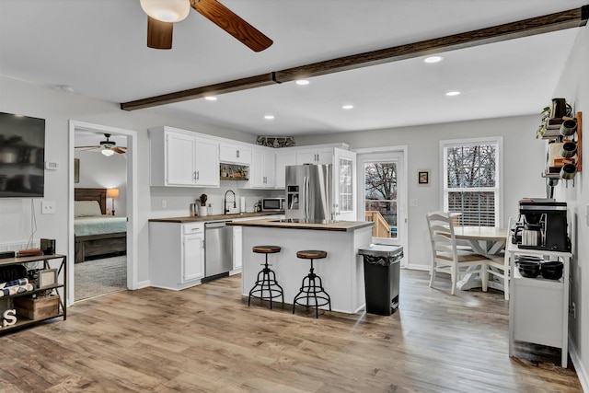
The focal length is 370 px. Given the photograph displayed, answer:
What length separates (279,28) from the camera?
103 inches

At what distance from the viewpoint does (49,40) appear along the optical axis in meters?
2.81

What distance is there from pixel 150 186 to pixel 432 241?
3925 mm

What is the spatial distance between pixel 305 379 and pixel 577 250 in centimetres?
220

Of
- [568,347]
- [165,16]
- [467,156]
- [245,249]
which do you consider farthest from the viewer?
[467,156]

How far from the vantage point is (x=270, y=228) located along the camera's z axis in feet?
14.2

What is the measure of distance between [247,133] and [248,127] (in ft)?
2.10

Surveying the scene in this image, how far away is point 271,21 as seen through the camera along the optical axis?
99.0 inches

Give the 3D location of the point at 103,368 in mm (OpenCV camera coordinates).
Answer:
(-1375, 1239, 2643)

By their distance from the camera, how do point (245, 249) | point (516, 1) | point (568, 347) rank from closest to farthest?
point (516, 1) → point (568, 347) → point (245, 249)

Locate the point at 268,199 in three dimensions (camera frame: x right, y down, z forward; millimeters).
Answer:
(-509, 54, 7129)

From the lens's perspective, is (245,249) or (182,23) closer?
(182,23)

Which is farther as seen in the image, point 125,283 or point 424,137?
point 424,137

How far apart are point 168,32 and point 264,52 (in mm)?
1044

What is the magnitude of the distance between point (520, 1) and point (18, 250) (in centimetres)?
473

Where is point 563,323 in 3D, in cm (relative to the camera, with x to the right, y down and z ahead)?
(193, 91, 263)

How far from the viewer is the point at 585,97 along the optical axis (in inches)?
96.0

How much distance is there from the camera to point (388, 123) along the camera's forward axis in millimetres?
6016

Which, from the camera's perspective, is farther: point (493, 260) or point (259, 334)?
point (493, 260)

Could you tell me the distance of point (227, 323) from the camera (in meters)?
3.58

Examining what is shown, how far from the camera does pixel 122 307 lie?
162 inches

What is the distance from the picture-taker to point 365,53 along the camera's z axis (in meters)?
3.05

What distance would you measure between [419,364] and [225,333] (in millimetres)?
1663
